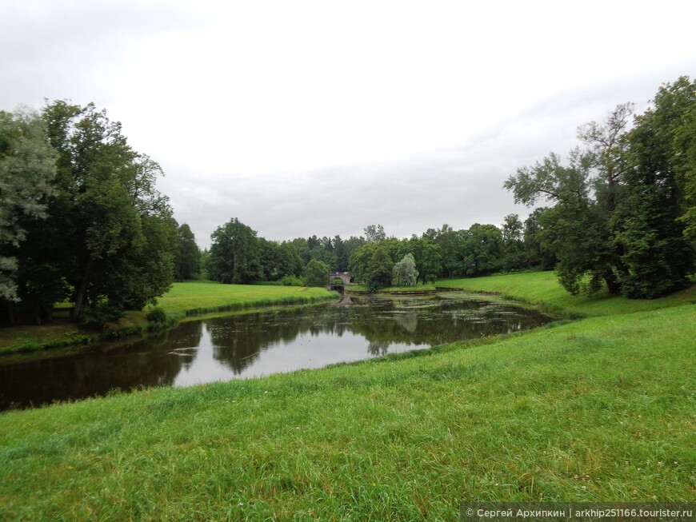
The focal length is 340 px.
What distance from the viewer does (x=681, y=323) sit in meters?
12.7

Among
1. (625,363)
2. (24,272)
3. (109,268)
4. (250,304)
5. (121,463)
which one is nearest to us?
(121,463)

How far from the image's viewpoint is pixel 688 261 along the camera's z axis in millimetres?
23375

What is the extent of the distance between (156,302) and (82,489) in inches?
1158

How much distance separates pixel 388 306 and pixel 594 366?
40793mm

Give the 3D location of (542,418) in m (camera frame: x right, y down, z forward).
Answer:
(3.01, 2.43, 5.23)

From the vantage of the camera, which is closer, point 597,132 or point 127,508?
point 127,508

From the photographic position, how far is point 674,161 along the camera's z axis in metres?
22.1

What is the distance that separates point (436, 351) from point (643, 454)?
14015 millimetres

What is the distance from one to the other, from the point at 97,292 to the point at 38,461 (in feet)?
87.3

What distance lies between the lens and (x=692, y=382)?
6.12 m

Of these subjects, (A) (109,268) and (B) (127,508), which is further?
(A) (109,268)

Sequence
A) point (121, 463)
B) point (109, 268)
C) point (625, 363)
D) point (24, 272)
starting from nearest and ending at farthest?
point (121, 463), point (625, 363), point (24, 272), point (109, 268)

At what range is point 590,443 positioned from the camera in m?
4.26

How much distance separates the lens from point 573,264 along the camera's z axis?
28.7 m

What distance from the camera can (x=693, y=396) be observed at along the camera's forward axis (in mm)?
5535

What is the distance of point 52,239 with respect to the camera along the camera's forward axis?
23422mm

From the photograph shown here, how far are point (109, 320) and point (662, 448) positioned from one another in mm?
31701

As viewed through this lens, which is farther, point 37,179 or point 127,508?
point 37,179

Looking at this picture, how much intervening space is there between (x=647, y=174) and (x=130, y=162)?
40545 mm

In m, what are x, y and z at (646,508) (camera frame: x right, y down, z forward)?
(2.64, 2.19, 2.99)

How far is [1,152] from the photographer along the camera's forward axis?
18219 millimetres

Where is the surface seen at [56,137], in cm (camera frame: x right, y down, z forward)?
(-2090, -883, 2427)
